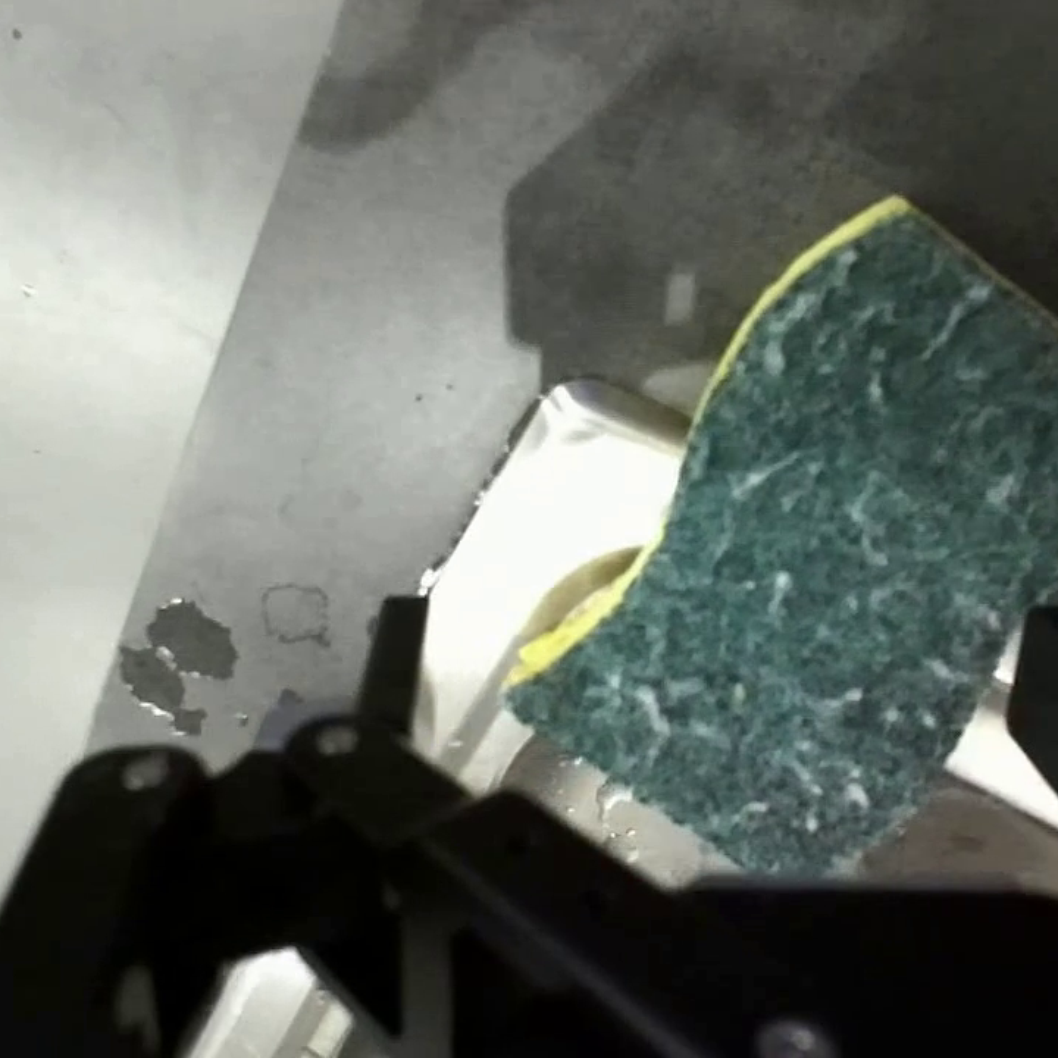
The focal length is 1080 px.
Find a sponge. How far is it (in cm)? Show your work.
Location: (854, 559)
Endpoints: (668, 816), (1055, 320)
Apparent size = √((1055 − 668)² + (816 − 320)²) = 629 px
Real size ≈ 10.6 cm
Distance from the camera = focal length × real size ÷ apparent size = 1080 × 10.6 ÷ 629 = 18.2 cm
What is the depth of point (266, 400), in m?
0.221
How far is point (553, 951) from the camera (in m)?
0.080
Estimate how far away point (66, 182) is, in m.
1.127
